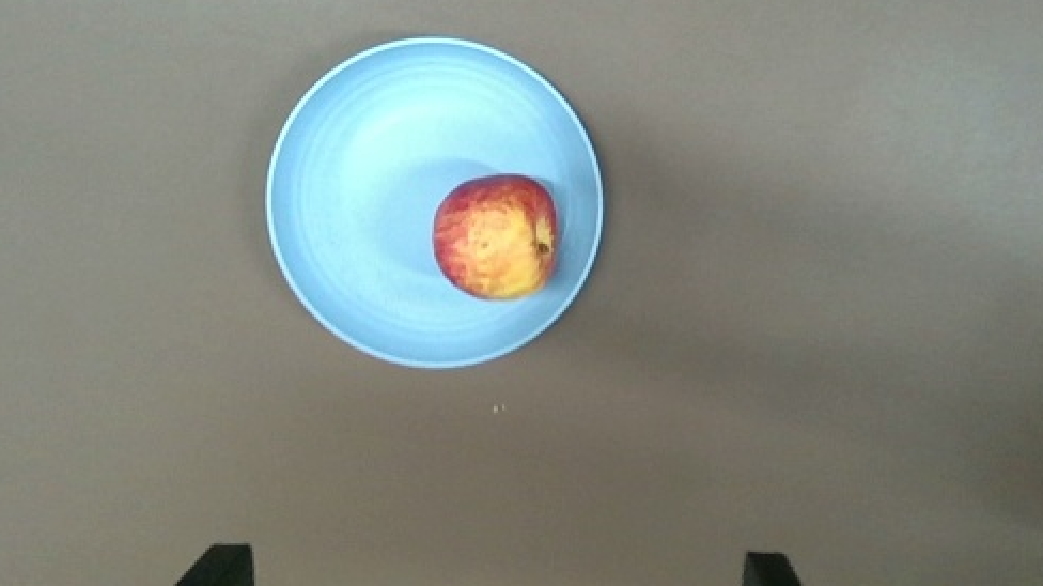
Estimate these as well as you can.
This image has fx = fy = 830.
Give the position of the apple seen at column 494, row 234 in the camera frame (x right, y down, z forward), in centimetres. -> (-3.1, -2.9, 45.2)
